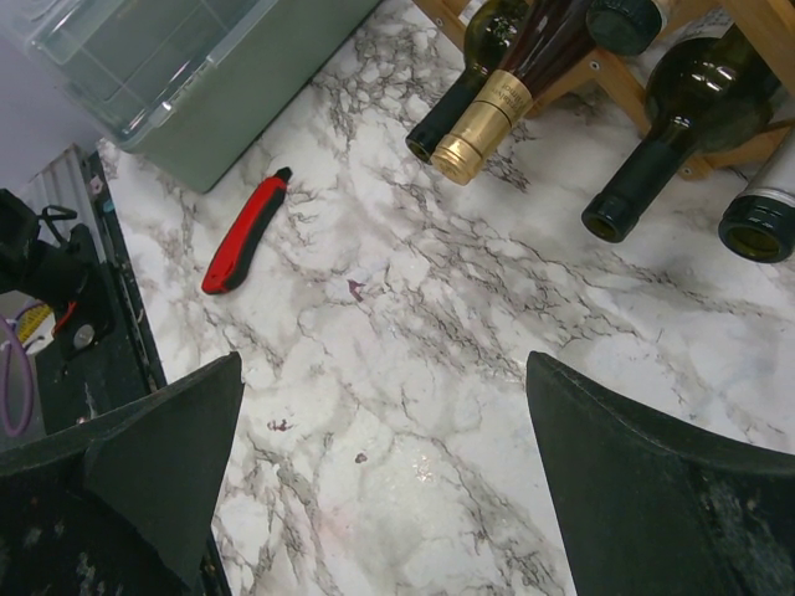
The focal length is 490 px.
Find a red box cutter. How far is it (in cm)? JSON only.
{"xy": [230, 266], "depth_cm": 48.2}
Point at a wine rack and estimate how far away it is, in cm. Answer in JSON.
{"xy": [765, 21], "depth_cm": 23.6}
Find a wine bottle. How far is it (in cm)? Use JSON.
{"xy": [713, 93], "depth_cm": 27.8}
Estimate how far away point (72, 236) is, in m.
0.633
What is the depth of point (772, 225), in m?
0.179
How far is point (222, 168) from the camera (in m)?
0.567
